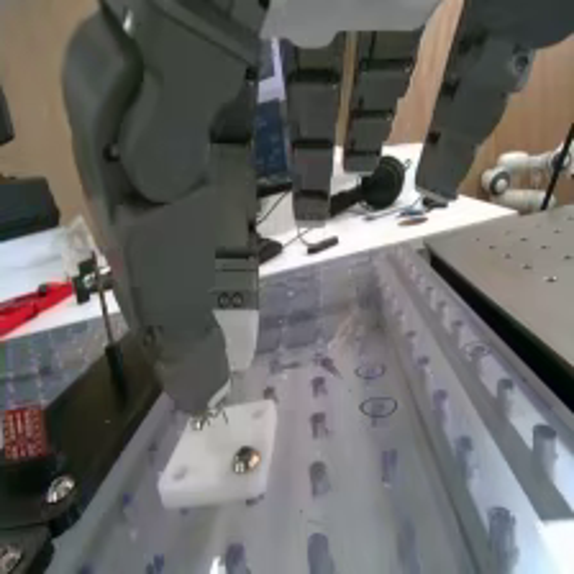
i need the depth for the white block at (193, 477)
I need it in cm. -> 12.3 centimetres
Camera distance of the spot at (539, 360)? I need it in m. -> 0.159 metres
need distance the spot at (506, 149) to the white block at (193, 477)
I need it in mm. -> 2749 millimetres
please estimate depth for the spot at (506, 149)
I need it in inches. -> 91.5 inches
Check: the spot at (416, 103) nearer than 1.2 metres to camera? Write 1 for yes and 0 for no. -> 0
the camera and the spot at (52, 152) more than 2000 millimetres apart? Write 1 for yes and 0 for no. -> 1
